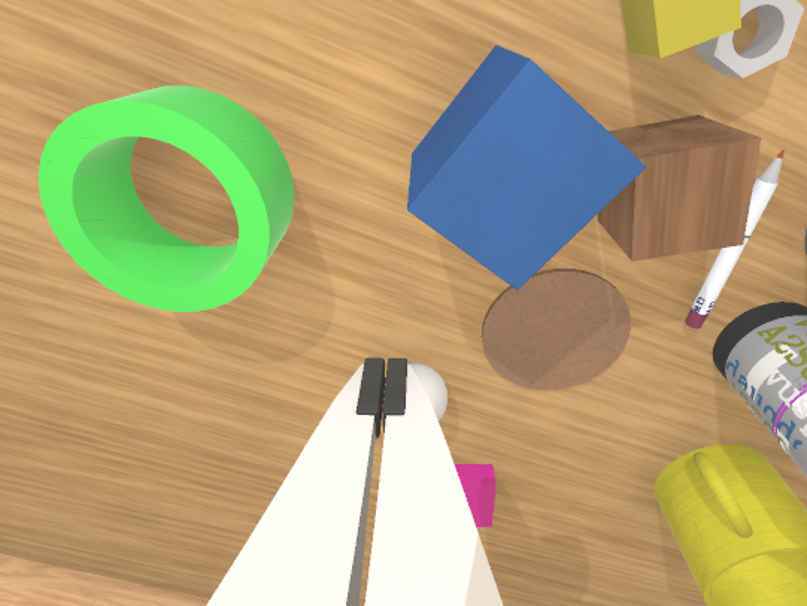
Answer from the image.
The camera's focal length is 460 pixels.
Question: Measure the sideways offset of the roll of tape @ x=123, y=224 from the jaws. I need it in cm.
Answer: 15.0 left

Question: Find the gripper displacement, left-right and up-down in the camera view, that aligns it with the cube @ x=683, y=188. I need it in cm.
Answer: 12.3 right, then 1.8 up

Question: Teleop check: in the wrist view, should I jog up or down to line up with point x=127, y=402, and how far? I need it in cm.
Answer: 16.5 down

